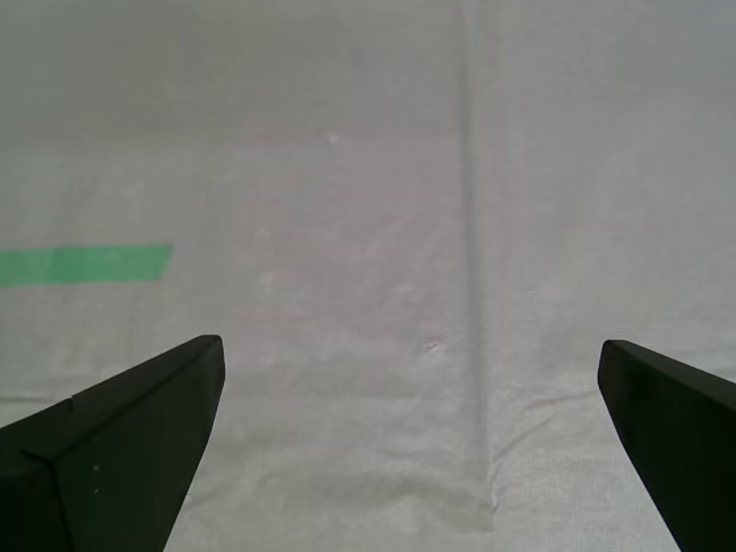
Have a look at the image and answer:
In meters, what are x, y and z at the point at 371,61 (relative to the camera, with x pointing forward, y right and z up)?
(0.269, 0.002, 0.115)

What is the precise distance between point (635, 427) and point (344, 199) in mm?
200

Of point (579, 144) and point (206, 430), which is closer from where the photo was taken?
point (206, 430)

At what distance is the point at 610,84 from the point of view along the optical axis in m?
0.271

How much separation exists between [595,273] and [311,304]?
0.154m

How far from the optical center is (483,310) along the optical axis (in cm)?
27.2

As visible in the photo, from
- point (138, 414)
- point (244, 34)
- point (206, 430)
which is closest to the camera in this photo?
point (138, 414)

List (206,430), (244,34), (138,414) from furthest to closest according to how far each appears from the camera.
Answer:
(244,34) > (206,430) > (138,414)

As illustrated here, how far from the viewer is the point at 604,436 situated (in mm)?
275

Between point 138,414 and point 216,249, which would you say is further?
point 216,249

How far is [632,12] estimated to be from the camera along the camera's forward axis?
271mm

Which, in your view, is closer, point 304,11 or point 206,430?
point 206,430

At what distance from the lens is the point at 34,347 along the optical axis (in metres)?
0.268

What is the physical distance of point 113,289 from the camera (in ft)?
0.882

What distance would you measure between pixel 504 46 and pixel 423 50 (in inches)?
1.74

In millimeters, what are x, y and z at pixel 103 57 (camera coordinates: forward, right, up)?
(266, -142, 117)

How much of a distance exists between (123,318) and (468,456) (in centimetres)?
19.8

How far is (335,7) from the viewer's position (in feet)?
0.882

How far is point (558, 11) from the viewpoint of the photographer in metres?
0.270

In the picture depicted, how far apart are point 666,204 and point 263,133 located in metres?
0.222

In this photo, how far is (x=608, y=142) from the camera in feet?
0.891

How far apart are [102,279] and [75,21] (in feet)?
0.456

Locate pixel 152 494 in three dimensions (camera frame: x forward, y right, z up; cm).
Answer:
(7.8, -3.3, -3.4)
